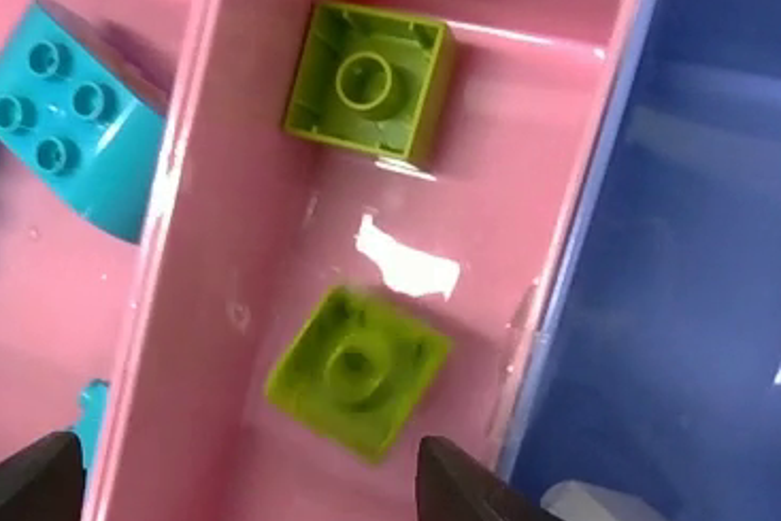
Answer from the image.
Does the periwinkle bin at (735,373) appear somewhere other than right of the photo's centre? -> no
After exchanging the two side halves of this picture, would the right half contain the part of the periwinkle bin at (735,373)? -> no
